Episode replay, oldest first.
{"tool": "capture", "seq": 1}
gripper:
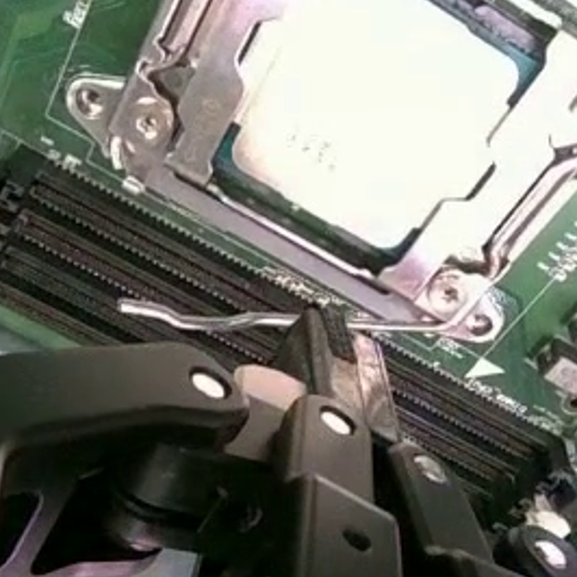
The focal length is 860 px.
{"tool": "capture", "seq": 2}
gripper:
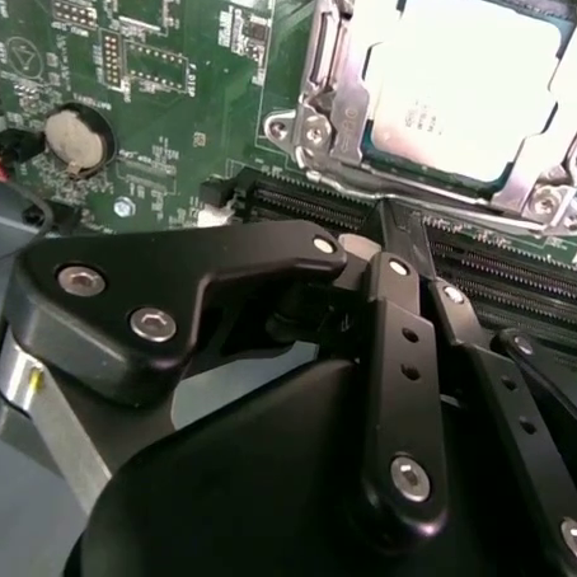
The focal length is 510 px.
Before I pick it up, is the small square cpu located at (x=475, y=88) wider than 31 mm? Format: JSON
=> {"estimate": true}
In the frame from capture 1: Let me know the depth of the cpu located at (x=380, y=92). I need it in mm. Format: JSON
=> {"estimate_mm": 155}
